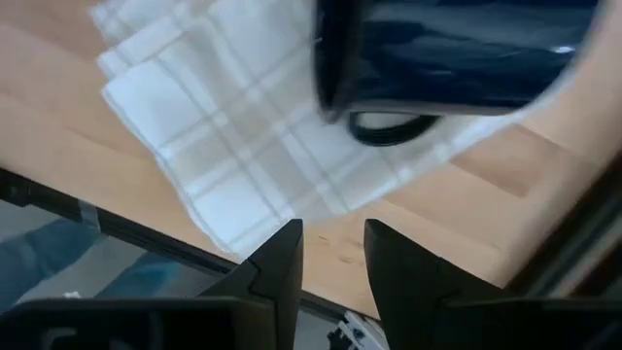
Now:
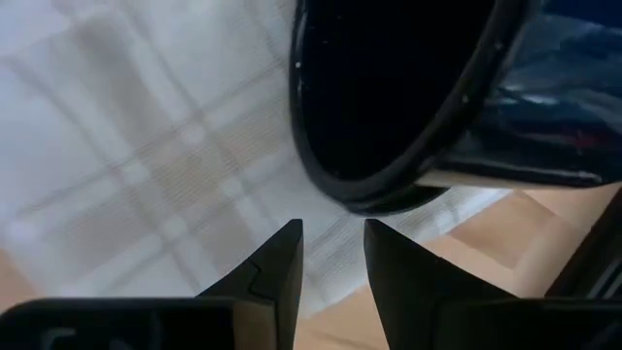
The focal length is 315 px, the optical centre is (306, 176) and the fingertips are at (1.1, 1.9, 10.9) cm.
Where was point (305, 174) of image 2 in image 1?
[324, 116]
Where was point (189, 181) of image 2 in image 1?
[252, 124]
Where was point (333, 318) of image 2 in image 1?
[355, 220]
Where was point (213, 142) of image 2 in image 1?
[266, 98]
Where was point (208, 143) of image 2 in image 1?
[263, 99]
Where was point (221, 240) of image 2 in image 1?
[273, 162]
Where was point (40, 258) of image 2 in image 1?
[173, 168]
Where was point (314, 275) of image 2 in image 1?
[336, 187]
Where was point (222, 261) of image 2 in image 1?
[275, 176]
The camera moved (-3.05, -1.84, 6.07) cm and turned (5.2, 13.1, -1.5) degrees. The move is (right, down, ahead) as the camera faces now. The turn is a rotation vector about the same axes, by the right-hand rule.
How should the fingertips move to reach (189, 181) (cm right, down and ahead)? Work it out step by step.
Match in image 1: (252, 124)
Lens distortion: small
Corrected for the turn = (252, 124) rotated by (-5.2, -13.1, 1.5) degrees = (176, 148)
Disparity in y = 148 - 181 = -33 px
Pixels from centre = 148 - 176 = -28 px
Depth = (focal length * move down - pixels from centre * move ahead) / disparity = (315 * (-1.84) - (-28) * 6.07) / (-33) = (-579.6 - (-169.96)) / (-33) = -409.64 / (-33) = 12.4 cm
Right of the camera = (x - centre x) * depth / focal length = (189 - 306) * 12.4 / 315 = -4.6 cm
Down from the camera = (y - centre y) * depth / focal length = (181 - 176) * 12.4 / 315 = 0.2 cm
Offset = (right, down, depth) - fingertips = (-4.6, 0.2, 12.4) - (1.1, 1.9, 10.9) = (-5.7, -1.7, 1.5) cm
Would the fingertips close on that exact spot? no
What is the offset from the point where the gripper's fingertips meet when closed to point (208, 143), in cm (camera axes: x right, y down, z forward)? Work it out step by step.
Match in image 1: (263, 99)
Lens distortion: small
Corrected for the turn = (263, 99) rotated by (-5.2, -13.1, 1.5) degrees = (189, 123)
Disparity in y = 123 - 143 = -20 px
Pixels from centre = 123 - 176 = -53 px
Depth = (focal length * move down - pixels from centre * move ahead) / disparity = (315 * (-1.84) - (-53) * 6.07) / (-20) = (-579.6 - (-321.71)) / (-20) = -257.89 / (-20) = 12.9 cm
Right of the camera = (x - centre x) * depth / focal length = (208 - 306) * 12.9 / 315 = -4.0 cm
Down from the camera = (y - centre y) * depth / focal length = (143 - 176) * 12.9 / 315 = -1.4 cm
Offset = (right, down, depth) - fingertips = (-4.0, -1.4, 12.9) - (1.1, 1.9, 10.9) = (-5.1, -3.3, 2.0) cm
Would the fingertips close on that exact spot? no
